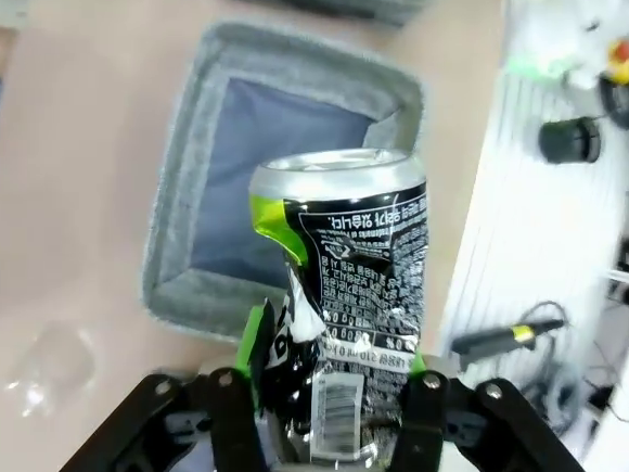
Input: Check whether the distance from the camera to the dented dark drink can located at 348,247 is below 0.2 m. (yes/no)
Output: Yes
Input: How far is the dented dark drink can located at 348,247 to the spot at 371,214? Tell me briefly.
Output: I'd say 0.010 m.
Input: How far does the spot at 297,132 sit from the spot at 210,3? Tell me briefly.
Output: About 0.182 m apart.
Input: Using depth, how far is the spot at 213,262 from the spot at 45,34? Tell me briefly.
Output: About 0.347 m.
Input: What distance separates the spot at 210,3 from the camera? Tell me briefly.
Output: The camera is 0.377 m from the spot at 210,3.
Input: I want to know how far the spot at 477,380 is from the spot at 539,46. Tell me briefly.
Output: Around 0.610 m.
